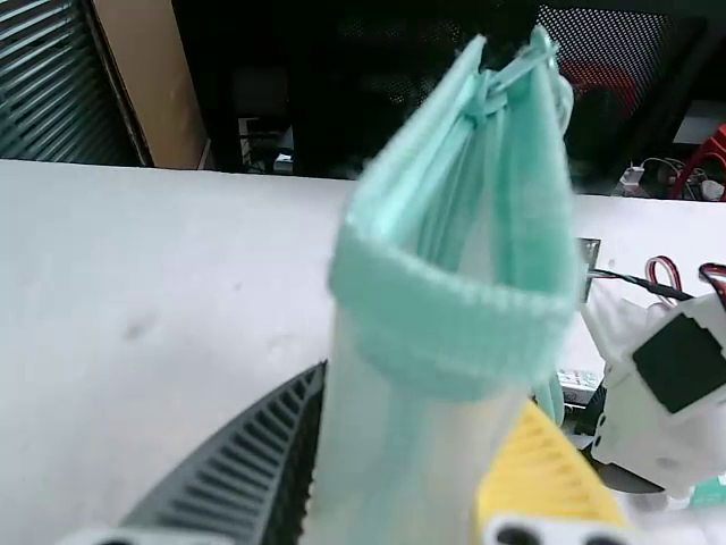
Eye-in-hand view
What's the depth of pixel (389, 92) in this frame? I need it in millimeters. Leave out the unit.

584

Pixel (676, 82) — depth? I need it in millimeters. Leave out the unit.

541

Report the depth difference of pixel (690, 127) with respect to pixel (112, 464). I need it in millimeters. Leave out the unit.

1542

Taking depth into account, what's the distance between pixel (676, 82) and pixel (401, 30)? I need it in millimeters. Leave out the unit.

297

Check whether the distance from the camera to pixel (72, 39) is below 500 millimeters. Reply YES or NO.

NO

